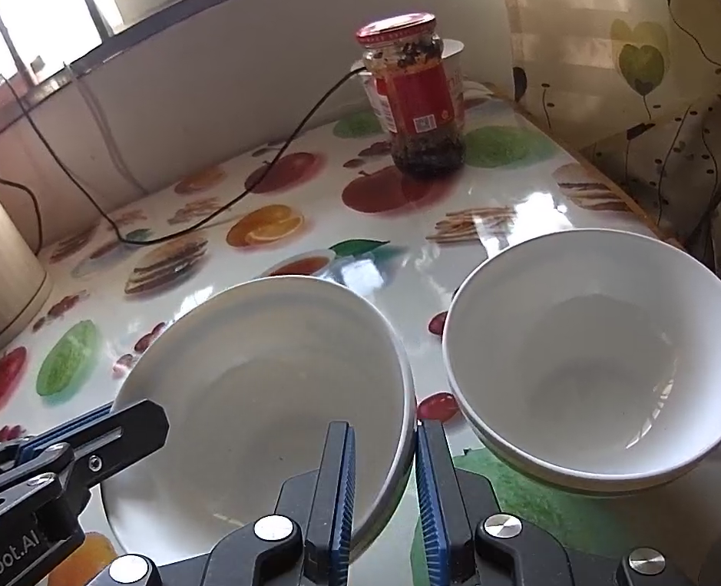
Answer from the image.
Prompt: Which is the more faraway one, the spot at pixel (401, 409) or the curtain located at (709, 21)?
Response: The curtain located at (709, 21) lies farther out.

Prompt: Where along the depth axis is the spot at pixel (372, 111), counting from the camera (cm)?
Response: Looks like 57.4cm.

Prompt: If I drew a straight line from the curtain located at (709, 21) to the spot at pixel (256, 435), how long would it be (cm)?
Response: roughly 54.5cm

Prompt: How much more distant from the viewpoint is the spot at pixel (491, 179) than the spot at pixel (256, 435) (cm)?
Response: I'd say 20.6cm.

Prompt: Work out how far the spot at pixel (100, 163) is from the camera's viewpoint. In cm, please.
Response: Close to 57.9cm.

